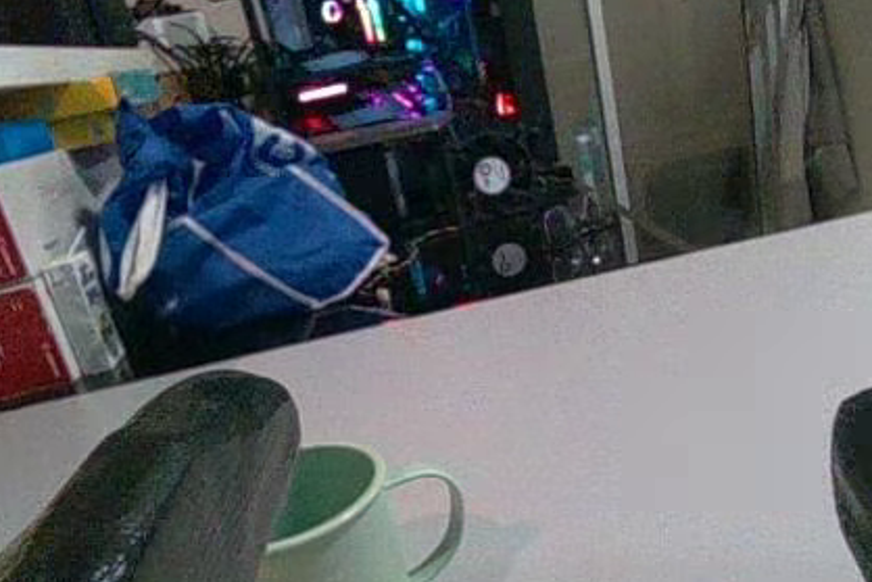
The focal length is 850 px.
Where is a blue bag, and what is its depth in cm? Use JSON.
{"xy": [230, 228], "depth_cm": 82.7}
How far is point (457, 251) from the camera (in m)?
1.07
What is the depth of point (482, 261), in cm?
107.6
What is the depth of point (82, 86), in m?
0.85
